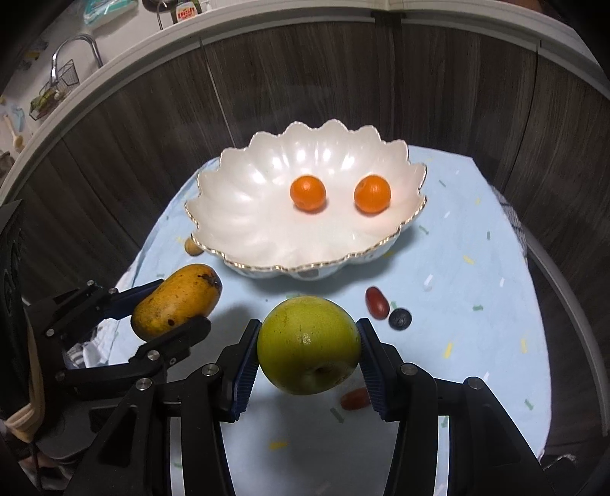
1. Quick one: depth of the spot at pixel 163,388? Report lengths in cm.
I'd say 6.6 centimetres.
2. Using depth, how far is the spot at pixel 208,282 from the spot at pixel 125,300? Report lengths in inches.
About 2.7 inches apart.
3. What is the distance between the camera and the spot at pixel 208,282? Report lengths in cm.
That's 14.3 centimetres.
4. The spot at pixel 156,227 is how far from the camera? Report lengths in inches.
12.9 inches.
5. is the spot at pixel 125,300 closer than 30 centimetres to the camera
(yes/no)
Yes
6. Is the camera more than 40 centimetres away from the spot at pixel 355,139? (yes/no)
No
